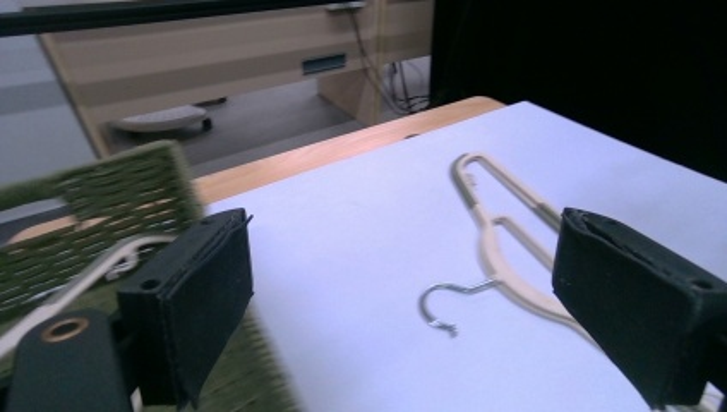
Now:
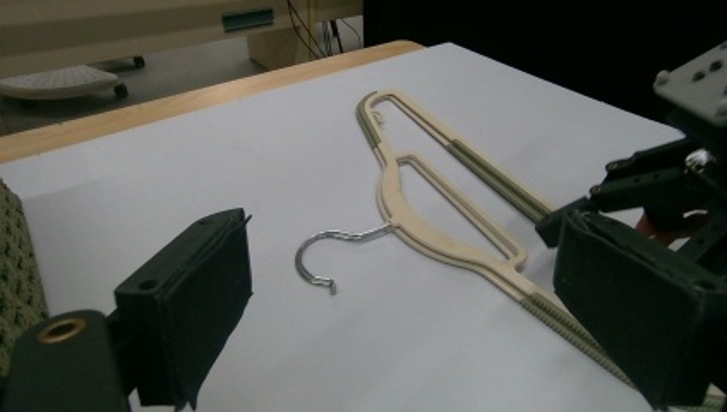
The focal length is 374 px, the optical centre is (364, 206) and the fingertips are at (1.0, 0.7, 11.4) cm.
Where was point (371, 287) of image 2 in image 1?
[483, 333]
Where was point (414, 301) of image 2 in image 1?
[520, 348]
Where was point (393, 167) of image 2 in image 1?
[489, 227]
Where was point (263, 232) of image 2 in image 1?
[389, 282]
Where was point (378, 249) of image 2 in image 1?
[485, 301]
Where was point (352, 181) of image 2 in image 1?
[455, 238]
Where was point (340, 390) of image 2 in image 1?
out of view
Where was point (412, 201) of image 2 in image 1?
[509, 260]
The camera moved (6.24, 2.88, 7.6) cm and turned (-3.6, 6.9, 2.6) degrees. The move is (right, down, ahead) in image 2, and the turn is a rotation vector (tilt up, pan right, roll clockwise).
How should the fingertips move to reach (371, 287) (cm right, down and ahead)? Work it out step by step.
Same point in image 1: (483, 333)
Lens distortion: small
With the camera's turn undone = (483, 333) rotated by (3.6, -6.9, -2.6) degrees = (438, 300)
Disparity in x = 438 − 371 = 67 px
Pixels from centre = 438 − 364 = 74 px
Depth = (focal length × move right − pixels from centre × move ahead) / disparity = (374 × 6.24 − 74 × 7.6) / 67 = (2333.76 − 562.4) / 67 = 1771.36 / 67 = 26.4 cm
Right of the camera = (x − centre x) × depth / focal length = (371 − 364) × 26.4 / 374 = 0.5 cm
Down from the camera = (y − centre y) × depth / focal length = (287 − 206) × 26.4 / 374 = 5.7 cm
Offset = (right, down, depth) − fingertips = (0.5, 5.7, 26.4) − (1.0, 0.7, 11.4) = (-0.5, 5.0, 15.0) cm
Would the fingertips close on that exact spot? no
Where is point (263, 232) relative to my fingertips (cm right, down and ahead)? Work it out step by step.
Same point in image 1: (389, 282)
Lens distortion: small
With the camera's turn undone = (389, 282) rotated by (3.6, -6.9, -2.6) degrees = (347, 258)
Disparity in x = 347 − 263 = 84 px
Pixels from centre = 347 − 364 = -17 px
Depth = (focal length × move right − pixels from centre × move ahead) / disparity = (374 × 6.24 − (-17) × 7.6) / 84 = (2333.76 − (-129.2)) / 84 = 2462.96 / 84 = 29.3 cm
Right of the camera = (x − centre x) × depth / focal length = (263 − 364) × 29.3 / 374 = -7.9 cm
Down from the camera = (y − centre y) × depth / focal length = (232 − 206) × 29.3 / 374 = 2.0 cm
Offset = (right, down, depth) − fingertips = (-7.9, 2.0, 29.3) − (1.0, 0.7, 11.4) = (-8.9, 1.3, 17.9) cm
Would the fingertips close on that exact spot? no
